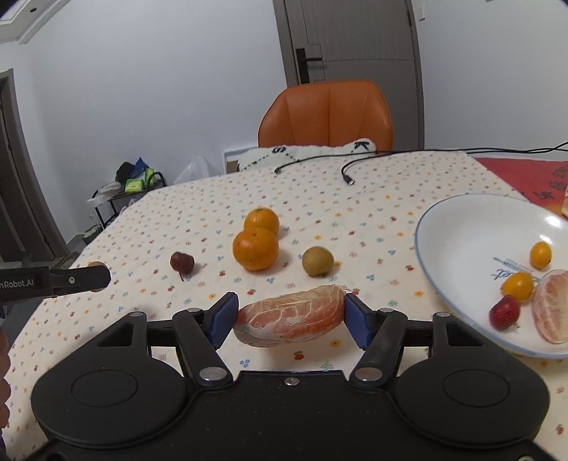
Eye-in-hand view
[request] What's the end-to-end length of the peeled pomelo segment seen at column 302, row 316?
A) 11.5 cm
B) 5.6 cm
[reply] B
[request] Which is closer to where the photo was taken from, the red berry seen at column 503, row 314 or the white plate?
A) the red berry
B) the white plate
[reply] A
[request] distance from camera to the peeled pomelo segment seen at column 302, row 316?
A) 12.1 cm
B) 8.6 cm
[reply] A
